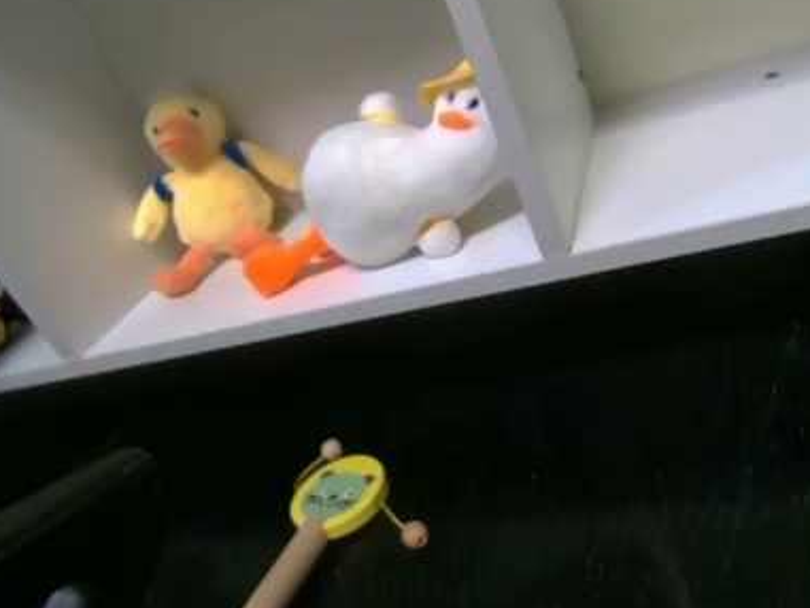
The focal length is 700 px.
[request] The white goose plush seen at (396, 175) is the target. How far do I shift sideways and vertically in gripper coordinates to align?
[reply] 5.3 cm to the left / 5.4 cm down
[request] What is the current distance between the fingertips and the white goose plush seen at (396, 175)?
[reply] roughly 25.8 cm
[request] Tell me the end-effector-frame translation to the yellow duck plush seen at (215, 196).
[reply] 19.1 cm to the left / 11.0 cm down / 34.6 cm forward
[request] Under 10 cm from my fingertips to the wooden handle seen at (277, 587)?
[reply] no
